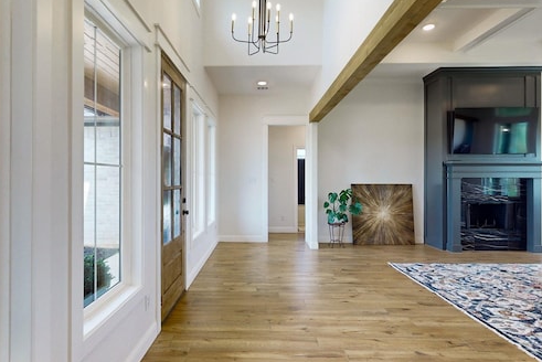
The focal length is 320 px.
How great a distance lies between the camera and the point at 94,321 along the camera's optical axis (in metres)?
1.63

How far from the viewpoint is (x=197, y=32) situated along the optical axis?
429cm

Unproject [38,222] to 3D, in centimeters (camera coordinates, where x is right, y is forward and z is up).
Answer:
(-86, 115, -15)

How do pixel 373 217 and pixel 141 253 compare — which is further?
pixel 373 217

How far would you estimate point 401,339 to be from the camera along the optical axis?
103 inches

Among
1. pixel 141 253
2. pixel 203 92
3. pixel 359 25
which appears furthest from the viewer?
pixel 203 92

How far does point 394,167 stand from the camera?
649 centimetres

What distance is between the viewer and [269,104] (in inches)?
250

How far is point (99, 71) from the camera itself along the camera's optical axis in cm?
189

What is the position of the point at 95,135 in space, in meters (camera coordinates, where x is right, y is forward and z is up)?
(-1.03, 1.83, 0.27)

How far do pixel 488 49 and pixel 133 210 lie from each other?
5.55 metres

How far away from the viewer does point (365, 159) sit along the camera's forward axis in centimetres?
651

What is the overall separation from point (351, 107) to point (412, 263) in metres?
3.13

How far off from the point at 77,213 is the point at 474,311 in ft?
11.3

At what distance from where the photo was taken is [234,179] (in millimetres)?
6369

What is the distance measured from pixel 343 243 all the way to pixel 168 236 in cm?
420

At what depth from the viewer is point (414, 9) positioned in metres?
1.89

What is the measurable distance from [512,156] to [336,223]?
10.4ft

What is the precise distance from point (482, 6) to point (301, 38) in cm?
221

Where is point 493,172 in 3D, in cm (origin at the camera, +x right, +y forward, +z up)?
(378, 577, 15)

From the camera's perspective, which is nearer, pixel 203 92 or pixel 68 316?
pixel 68 316

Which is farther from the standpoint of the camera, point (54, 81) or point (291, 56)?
point (291, 56)

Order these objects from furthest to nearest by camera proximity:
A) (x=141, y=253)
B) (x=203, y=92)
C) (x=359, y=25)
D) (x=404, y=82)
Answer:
(x=404, y=82), (x=203, y=92), (x=359, y=25), (x=141, y=253)
